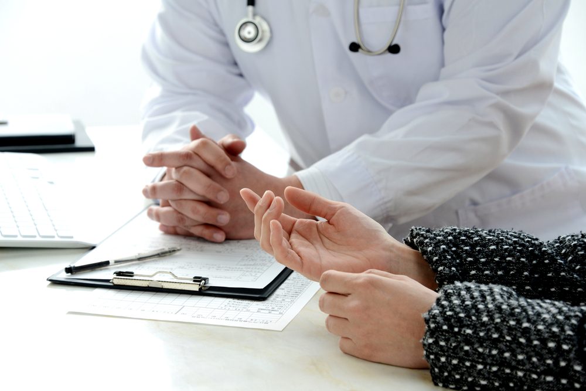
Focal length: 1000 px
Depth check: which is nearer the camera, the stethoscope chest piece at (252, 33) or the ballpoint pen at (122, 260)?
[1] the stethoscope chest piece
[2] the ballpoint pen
2

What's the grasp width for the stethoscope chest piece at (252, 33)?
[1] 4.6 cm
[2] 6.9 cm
1

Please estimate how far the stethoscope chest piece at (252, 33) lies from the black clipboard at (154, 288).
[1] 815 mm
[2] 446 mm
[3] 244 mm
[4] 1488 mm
2

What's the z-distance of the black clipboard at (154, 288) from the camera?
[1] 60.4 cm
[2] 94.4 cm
2

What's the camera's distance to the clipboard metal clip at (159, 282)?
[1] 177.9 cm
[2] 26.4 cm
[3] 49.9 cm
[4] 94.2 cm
4

